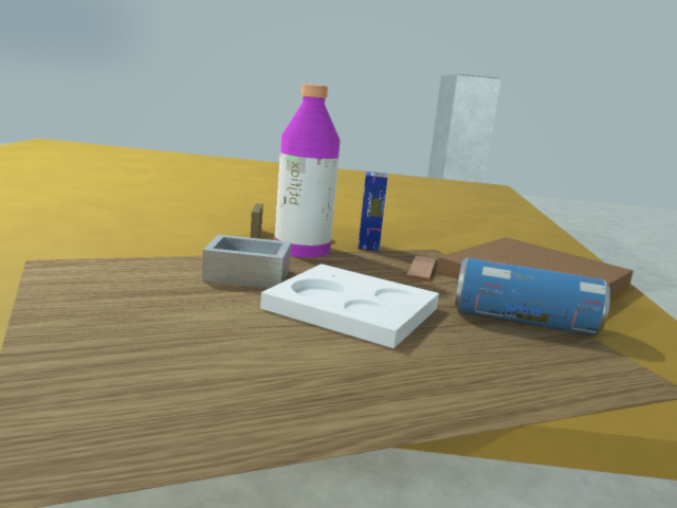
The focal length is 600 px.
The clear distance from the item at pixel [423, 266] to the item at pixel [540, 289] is 6.1 centimeters.
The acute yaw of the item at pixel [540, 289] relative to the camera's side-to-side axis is 15 deg.
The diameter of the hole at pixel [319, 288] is 5.4 centimeters.
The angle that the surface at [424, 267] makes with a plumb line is 90 deg.
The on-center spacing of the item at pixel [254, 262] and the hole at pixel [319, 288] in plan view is 10.1 centimeters.
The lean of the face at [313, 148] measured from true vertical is 0 deg.
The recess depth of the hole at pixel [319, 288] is 0.9 centimeters.
